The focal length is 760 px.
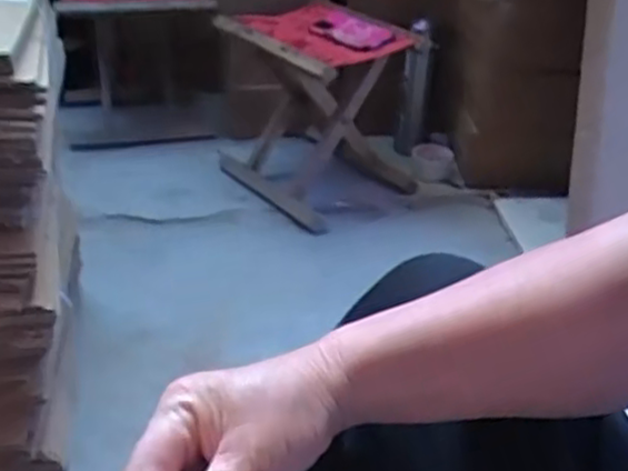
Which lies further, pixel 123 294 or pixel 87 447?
pixel 123 294

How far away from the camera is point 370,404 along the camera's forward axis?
1.300 feet

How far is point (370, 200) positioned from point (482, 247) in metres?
0.261

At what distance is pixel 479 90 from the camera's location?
1412mm

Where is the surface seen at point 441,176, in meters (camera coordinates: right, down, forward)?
(0.268, -0.125, 1.584)

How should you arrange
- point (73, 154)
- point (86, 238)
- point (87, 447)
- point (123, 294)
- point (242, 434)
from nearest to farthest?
1. point (242, 434)
2. point (87, 447)
3. point (123, 294)
4. point (86, 238)
5. point (73, 154)

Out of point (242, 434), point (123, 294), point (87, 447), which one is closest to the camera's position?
point (242, 434)

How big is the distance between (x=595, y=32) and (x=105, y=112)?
50.25 inches

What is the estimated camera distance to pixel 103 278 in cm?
127.5

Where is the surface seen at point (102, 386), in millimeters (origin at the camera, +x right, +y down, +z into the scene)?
(-288, 205, 1049)

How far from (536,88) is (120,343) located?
0.883 meters

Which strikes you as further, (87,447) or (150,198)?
(150,198)

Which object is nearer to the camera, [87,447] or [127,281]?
[87,447]

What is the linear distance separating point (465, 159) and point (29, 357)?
1002mm

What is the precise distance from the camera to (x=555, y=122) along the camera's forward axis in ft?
4.857

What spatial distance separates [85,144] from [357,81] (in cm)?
68.4

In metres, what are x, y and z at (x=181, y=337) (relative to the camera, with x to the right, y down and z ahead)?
(-0.203, 0.156, 1.175)

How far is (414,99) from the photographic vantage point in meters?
1.686

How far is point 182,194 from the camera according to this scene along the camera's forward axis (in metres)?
1.539

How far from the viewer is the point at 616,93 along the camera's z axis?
1.271m

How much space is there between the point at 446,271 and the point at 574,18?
1.017 metres

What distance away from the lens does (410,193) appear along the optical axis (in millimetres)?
1549

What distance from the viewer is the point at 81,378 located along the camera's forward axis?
104.9 cm
